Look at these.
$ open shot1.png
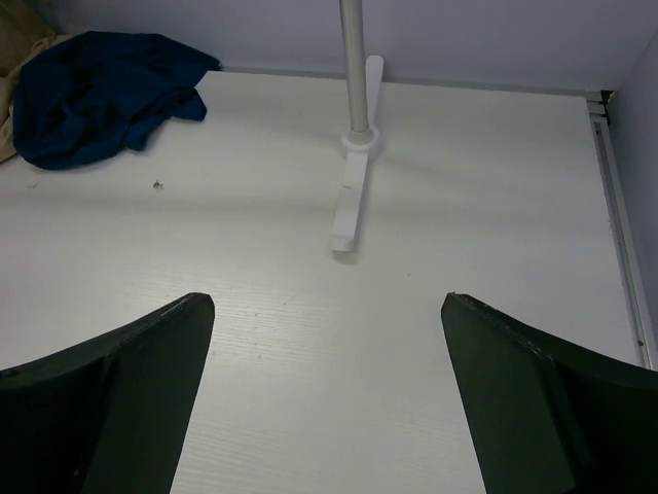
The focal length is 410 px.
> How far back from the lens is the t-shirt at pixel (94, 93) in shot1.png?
About 639 millimetres.
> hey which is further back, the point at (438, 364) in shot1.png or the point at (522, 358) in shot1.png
The point at (438, 364) in shot1.png.
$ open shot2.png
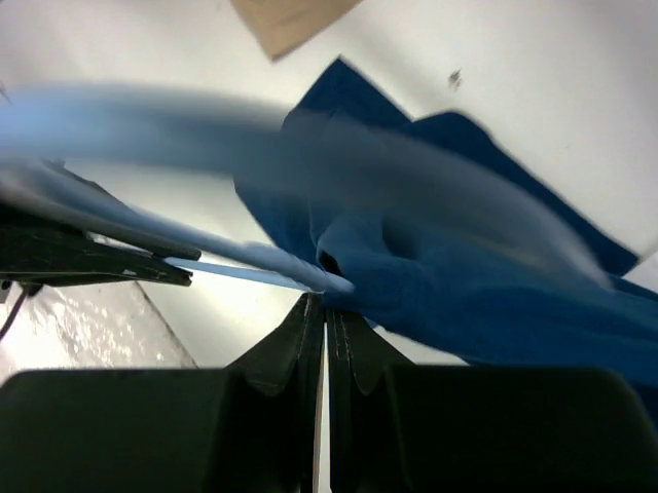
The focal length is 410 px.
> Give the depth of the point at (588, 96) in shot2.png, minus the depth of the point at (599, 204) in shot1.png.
-96 millimetres.
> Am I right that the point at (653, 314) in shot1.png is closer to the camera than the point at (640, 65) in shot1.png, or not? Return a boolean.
True
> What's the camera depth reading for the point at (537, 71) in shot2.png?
About 439 millimetres.
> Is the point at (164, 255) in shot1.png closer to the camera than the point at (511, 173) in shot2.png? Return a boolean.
False
